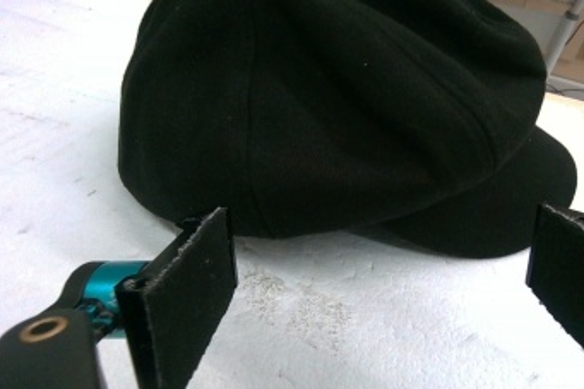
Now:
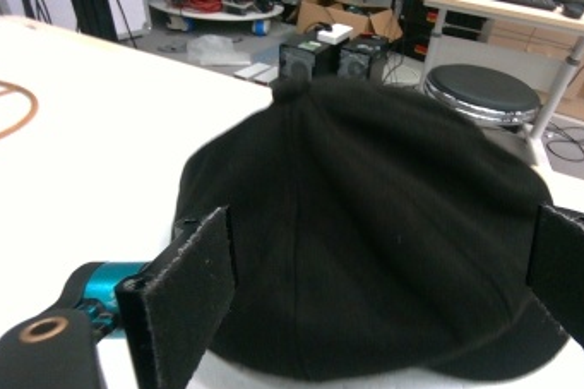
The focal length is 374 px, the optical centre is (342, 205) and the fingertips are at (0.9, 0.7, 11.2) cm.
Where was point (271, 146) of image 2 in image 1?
out of view
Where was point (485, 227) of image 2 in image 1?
[466, 67]
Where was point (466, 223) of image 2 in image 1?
[444, 56]
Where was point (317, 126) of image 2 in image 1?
out of view
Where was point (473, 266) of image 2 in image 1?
[451, 96]
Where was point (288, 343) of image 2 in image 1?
[243, 188]
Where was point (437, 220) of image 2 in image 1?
[410, 49]
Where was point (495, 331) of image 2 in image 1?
[478, 173]
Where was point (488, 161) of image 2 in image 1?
[470, 8]
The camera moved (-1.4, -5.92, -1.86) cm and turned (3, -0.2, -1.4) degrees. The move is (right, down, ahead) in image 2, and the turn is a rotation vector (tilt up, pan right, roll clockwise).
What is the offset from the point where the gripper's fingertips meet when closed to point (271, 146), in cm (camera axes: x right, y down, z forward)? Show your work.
Same point in image 1: out of view, so can't triangulate
Depth by eye ≈ 17.9 cm
Right of the camera = (x - centre x) * depth / focal length = (271 - 342) * 17.9 / 374 = -3.4 cm
Down from the camera = (y - centre y) * depth / focal length = (146 - 205) * 17.9 / 374 = -2.8 cm
From the fingertips = (right, down, depth) - fingertips = (-3.4, -2.8, 17.9) - (0.9, 0.7, 11.2) = (-4.3, -3.5, 6.7) cm
If I closed now, would that point be between the fingertips? no
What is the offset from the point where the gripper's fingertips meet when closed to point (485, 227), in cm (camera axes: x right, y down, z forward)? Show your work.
Same point in image 1: (466, 67)
Lens distortion: small
Without the rotation = (466, 67) rotated by (-3, 0.2, 1.4) degrees = (468, 92)
Disparity in y = 92 - 227 = -135 px
Pixels from centre = 92 - 205 = -113 px
Depth = (focal length * move down - pixels from centre * move ahead) / disparity = (374 * (-5.92) - (-113) * (-1.86)) / (-135) = (-2214.08 - 210.18) / (-135) = -2424.26 / (-135) = 18.0 cm
Right of the camera = (x - centre x) * depth / focal length = (485 - 342) * 18.0 / 374 = 6.9 cm
Down from the camera = (y - centre y) * depth / focal length = (227 - 205) * 18.0 / 374 = 1.1 cm
From the fingertips = (right, down, depth) - fingertips = (6.9, 1.1, 18.0) - (0.9, 0.7, 11.2) = (6.0, 0.4, 6.8) cm
If I closed now, would that point be between the fingertips? no
